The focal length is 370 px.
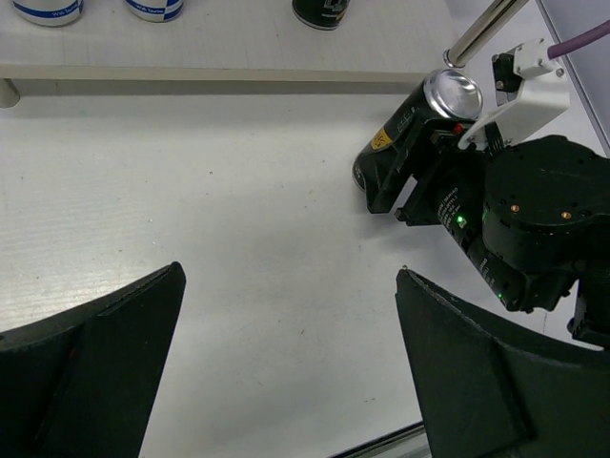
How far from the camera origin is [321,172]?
1.337 ft

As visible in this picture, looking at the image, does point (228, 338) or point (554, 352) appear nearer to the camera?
point (554, 352)

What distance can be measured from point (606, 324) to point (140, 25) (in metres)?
0.407

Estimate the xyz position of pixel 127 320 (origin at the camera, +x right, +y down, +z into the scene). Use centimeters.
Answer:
(-4.9, 2.5, 10.3)

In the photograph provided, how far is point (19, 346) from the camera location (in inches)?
2.75

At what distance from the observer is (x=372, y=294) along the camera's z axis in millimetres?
385

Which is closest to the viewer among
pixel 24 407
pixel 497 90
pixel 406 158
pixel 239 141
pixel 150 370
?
pixel 24 407

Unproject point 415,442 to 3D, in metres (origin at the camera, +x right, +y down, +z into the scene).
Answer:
(0.107, 0.201, 0.353)

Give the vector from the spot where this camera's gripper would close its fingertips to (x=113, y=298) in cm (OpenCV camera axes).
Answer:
(-4.9, 0.1, -4.3)

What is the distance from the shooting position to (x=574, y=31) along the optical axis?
0.662 metres

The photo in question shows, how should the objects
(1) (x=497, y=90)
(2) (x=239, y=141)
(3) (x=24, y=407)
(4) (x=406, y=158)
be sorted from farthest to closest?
(2) (x=239, y=141), (4) (x=406, y=158), (1) (x=497, y=90), (3) (x=24, y=407)

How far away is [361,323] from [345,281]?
1.78 inches

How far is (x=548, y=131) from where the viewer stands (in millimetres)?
549

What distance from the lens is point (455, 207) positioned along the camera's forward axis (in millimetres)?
284

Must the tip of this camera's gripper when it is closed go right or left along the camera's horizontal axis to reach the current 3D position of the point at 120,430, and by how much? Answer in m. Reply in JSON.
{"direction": "left", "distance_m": 0.044}

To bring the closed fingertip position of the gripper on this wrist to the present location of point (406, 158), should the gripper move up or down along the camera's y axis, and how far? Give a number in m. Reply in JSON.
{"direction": "up", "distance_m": 0.078}

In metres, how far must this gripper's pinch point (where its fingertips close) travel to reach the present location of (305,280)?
0.220

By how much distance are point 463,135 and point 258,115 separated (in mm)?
216

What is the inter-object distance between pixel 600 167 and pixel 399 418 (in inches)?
10.96

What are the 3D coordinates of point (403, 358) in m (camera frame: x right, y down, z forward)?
(0.101, 0.128, 0.375)

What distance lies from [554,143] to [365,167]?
0.189 meters

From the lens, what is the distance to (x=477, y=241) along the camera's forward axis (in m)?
0.266

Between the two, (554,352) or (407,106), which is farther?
(407,106)

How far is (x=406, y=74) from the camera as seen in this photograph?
1.326ft

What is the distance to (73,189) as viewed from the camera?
1.070 feet

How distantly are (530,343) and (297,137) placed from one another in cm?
36.1

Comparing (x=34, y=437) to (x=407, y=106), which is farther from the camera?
(x=407, y=106)
